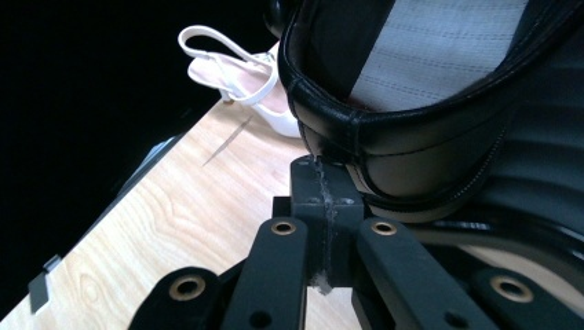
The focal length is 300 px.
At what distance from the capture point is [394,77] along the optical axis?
0.482 feet

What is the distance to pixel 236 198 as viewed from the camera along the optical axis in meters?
0.335

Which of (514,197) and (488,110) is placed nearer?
(488,110)

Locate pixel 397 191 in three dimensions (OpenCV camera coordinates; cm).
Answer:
(4.8, 1.2, 13.4)

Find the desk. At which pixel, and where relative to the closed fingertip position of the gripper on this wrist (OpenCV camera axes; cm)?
[179,227], offset (-13.5, 6.5, 22.6)

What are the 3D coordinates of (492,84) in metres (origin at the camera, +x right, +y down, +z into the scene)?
(0.060, -0.024, 0.088)

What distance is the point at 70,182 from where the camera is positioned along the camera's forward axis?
448mm

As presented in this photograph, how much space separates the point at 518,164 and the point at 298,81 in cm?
12.1

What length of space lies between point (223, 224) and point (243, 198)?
1.36 inches

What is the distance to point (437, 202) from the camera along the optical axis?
0.140 m

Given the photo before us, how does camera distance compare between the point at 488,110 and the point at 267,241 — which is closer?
the point at 267,241

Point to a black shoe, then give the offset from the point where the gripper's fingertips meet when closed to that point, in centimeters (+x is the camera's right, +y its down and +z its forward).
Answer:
[413, 129], offset (3.1, -1.8, -1.6)

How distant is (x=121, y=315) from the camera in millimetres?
302

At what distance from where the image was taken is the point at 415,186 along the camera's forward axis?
0.424 feet

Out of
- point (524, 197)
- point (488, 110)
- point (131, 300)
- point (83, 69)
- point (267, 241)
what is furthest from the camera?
point (83, 69)

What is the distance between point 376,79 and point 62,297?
15.99 inches

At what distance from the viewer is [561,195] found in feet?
0.434

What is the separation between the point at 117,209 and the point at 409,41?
39.0cm

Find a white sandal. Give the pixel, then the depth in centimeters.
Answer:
(241,79), 35.8 centimeters

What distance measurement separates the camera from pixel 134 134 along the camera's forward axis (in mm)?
490
